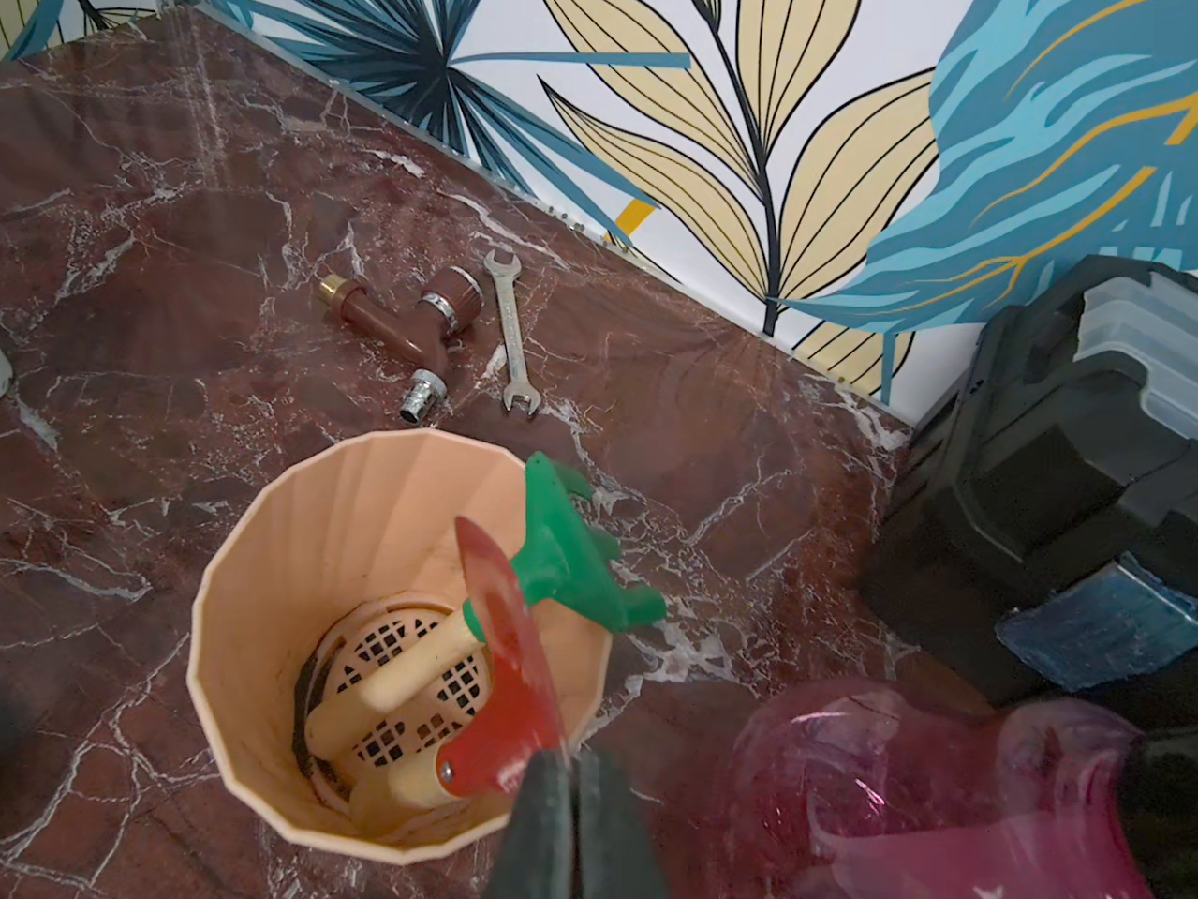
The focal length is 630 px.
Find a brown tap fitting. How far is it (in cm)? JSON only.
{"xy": [420, 331], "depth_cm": 41.5}
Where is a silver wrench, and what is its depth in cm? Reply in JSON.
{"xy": [520, 390], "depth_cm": 43.0}
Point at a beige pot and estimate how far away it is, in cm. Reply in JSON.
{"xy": [332, 577], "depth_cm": 29.1}
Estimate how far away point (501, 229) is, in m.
0.53
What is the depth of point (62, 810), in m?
0.26
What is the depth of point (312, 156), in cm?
52.4
